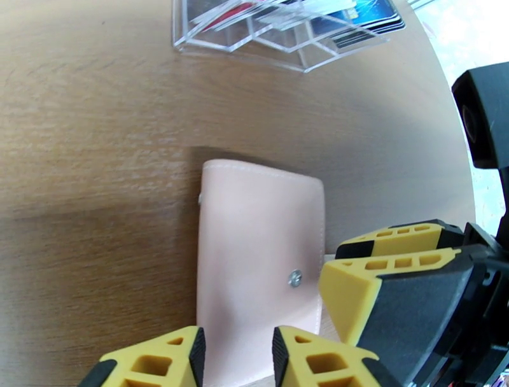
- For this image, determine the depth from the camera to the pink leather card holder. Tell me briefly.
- 12.2 cm or so.
